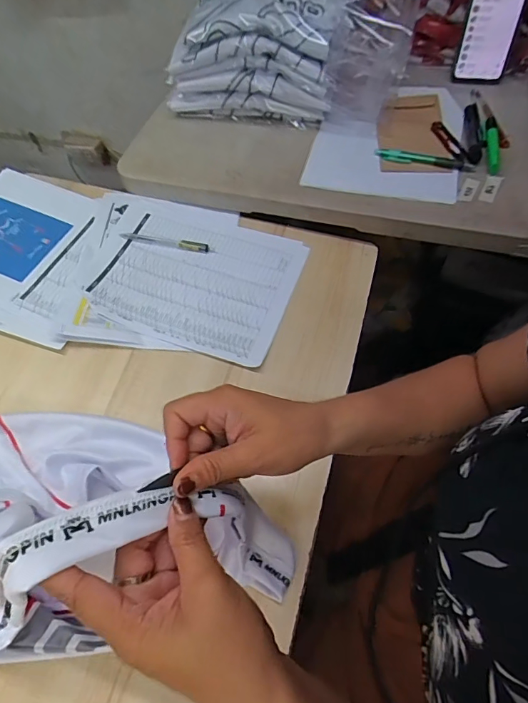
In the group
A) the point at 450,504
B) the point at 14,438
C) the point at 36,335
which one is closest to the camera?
the point at 450,504

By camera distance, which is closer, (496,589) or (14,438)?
(496,589)

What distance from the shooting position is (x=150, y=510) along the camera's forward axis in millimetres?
249

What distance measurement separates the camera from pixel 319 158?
24.66 inches

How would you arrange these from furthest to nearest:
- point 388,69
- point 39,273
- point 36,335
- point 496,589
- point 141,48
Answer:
1. point 141,48
2. point 388,69
3. point 39,273
4. point 36,335
5. point 496,589

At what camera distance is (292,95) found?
0.662 m

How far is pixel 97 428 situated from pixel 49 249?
30.1cm

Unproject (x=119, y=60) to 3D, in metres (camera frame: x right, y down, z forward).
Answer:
(-0.379, -0.765, 1.110)

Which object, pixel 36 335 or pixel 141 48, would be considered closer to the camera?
pixel 36 335

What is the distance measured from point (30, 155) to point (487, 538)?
6.061ft

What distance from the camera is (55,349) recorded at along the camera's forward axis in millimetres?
537

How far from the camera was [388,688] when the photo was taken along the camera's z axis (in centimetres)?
37.1

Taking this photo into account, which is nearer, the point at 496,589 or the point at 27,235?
the point at 496,589

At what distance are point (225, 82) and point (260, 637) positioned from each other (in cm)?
73.6

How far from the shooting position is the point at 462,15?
0.701 m

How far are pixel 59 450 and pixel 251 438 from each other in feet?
0.964

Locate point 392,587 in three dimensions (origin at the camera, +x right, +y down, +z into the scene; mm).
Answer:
(119, 220, 394)

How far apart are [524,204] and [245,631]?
60.4 centimetres

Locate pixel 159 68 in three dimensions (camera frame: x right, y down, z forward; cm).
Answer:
(-26.6, -72.0, 107.7)

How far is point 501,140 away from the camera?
0.631 m

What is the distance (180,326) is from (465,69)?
64.4 centimetres

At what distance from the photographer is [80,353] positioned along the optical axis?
0.535 m

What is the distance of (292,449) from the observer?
28.0cm
